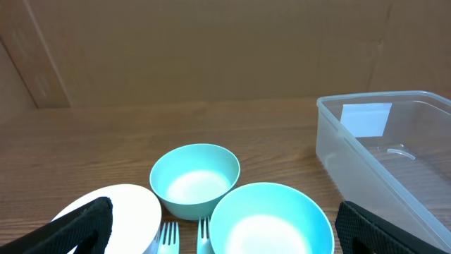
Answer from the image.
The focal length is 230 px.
The distance from the gripper fingertips to the green bowl seen at [194, 173] is what in metres? -> I estimate 0.273 meters.
How far do I need to slide sideways to line up with the container seen at [384, 137] in metres? -> Looks like 0.274 meters to the right.
How far is it, along the gripper's heading, from the fingertips to the container seen at [384, 137] in metres? -> Estimated 0.276 meters.
